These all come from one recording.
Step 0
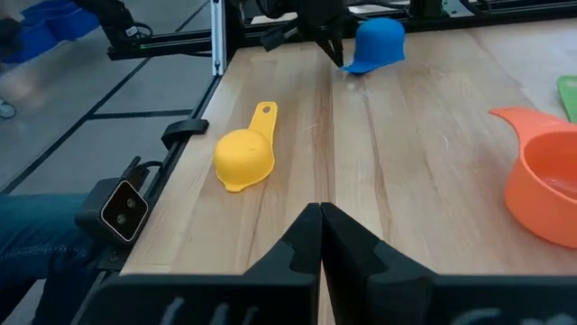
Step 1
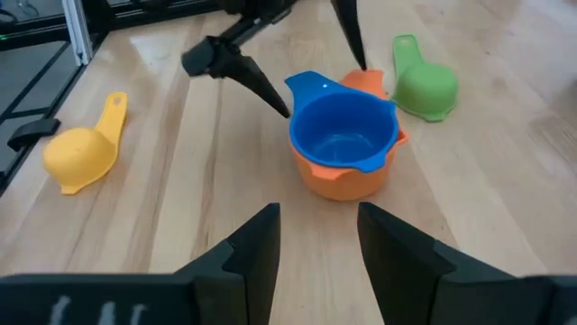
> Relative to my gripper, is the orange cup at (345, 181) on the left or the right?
right
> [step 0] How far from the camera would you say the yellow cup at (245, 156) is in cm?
28.7 cm
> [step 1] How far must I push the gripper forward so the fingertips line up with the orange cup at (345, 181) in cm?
8.6 cm
